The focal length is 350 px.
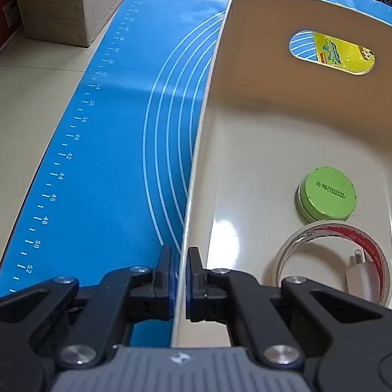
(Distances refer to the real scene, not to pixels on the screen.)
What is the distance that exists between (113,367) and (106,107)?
0.275m

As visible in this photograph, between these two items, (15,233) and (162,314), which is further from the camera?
(15,233)

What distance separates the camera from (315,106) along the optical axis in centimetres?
30.6

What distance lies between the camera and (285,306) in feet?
0.286

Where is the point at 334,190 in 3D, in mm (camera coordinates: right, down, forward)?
(111, -3, 263)

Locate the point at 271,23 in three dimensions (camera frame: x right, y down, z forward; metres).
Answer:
(0.061, -0.135, 0.245)

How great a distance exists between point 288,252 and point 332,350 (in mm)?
181

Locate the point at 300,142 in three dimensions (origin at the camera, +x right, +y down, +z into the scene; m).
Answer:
(0.096, -0.048, 0.304)

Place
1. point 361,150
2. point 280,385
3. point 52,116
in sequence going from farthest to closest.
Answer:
1. point 52,116
2. point 361,150
3. point 280,385

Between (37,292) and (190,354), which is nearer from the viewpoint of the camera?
(190,354)

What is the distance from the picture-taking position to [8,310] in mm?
74

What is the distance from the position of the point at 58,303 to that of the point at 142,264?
0.161 meters

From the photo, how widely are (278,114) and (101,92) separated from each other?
167 millimetres

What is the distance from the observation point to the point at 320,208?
25.5cm

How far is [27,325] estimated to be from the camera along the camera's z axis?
66 millimetres

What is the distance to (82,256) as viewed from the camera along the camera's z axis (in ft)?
0.772

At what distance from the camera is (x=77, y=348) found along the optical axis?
2.42 inches

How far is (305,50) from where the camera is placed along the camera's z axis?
0.376 metres

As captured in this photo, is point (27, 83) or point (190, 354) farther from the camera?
point (27, 83)

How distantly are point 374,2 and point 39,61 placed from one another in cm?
91.0

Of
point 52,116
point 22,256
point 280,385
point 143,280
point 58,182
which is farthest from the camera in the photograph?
point 52,116

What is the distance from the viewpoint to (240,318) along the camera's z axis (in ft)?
0.253

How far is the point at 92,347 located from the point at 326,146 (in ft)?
0.956
